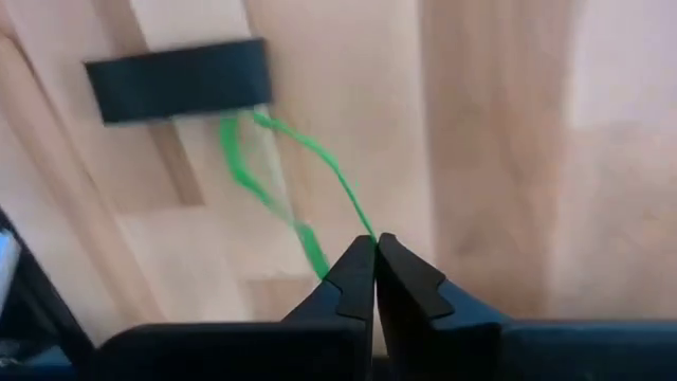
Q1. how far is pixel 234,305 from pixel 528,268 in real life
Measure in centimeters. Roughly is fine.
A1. It comes to 13 centimeters.

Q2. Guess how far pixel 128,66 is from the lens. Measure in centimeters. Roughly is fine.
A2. Depth: 10 centimeters.

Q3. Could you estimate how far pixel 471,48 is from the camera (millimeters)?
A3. Its depth is about 103 millimeters.

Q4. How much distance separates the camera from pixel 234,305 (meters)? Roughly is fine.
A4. 0.16 meters, roughly.

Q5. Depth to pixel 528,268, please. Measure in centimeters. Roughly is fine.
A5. That's 14 centimeters.

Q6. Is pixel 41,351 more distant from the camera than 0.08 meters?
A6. yes

